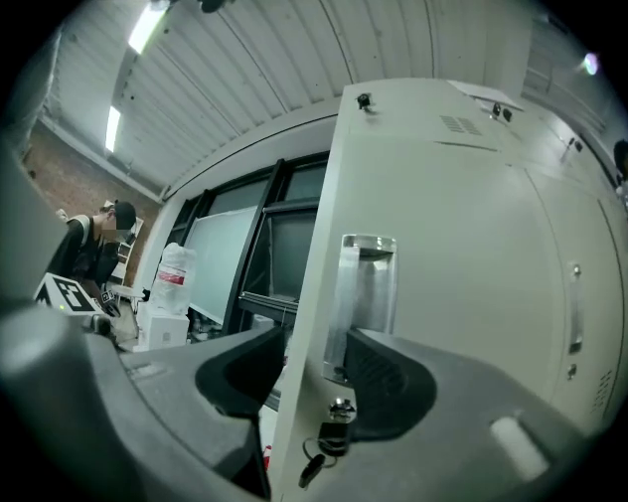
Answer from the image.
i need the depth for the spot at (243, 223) Approximately 1.52 m.
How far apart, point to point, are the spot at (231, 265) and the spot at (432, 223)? Approximately 1.56 m.
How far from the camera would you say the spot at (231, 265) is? Approximately 1.36 m.
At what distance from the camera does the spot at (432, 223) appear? Approximately 0.13 m.
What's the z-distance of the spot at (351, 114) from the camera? Approximately 0.26 m.
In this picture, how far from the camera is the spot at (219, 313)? Approximately 1.22 m.
